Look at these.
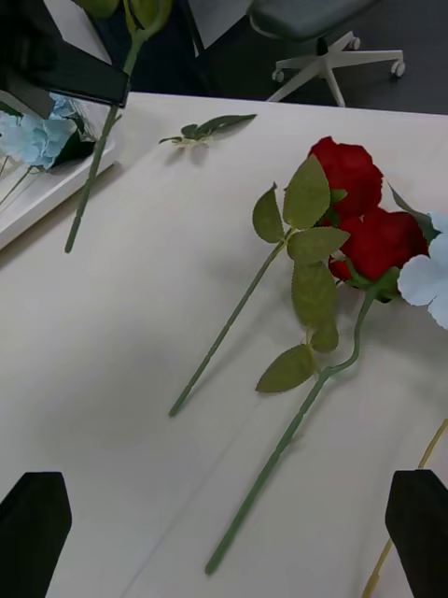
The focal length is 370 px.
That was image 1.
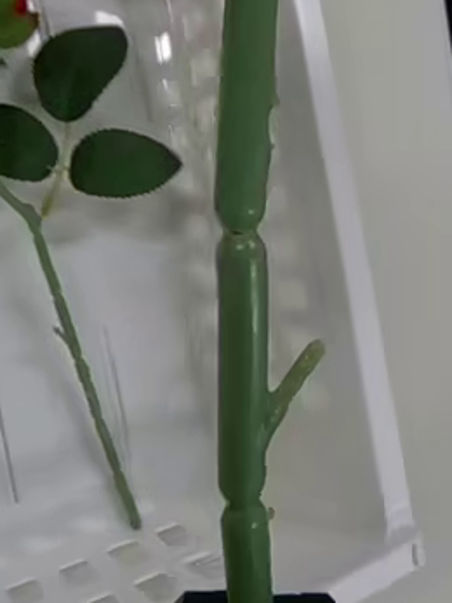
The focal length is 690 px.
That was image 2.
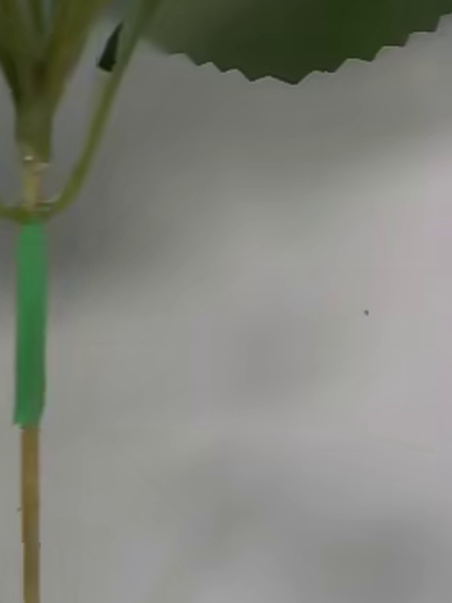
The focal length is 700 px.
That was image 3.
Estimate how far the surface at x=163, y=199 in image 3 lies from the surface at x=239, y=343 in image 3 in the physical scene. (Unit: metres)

That's roughly 0.034 m.

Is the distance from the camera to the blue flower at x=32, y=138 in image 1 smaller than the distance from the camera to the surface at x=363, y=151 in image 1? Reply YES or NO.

NO

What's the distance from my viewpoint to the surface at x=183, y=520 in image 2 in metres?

Roughly 0.366 m.

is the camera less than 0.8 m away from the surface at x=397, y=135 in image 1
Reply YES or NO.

YES

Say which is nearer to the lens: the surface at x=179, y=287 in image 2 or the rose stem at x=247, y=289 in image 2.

The rose stem at x=247, y=289 in image 2 is closest.

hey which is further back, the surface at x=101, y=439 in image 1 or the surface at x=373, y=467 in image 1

The surface at x=101, y=439 in image 1, it's more distant.

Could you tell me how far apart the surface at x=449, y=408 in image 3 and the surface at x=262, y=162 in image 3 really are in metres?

Roughly 0.061 m in a straight line.

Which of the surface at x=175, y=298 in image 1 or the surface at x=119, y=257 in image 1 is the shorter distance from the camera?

It's the surface at x=175, y=298 in image 1.

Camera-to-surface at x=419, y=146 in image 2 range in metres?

Roughly 0.473 m from the viewpoint.

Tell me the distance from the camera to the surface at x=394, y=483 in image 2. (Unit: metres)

Roughly 0.314 m.

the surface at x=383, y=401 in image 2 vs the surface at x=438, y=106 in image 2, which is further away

The surface at x=438, y=106 in image 2, it's more distant.

